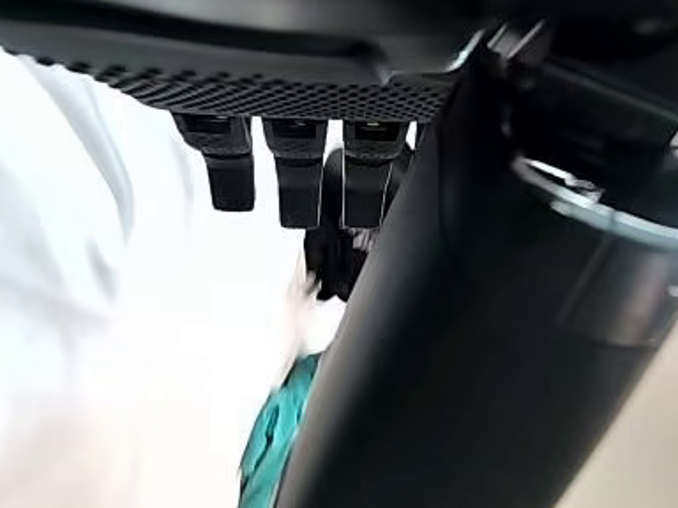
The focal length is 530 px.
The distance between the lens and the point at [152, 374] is 13.6 in.
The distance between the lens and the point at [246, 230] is 16.0 in.
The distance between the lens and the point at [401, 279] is 2.7 in.
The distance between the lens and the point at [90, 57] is 2.5 in.
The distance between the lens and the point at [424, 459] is 2.9 in.
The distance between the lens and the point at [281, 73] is 2.5 in.
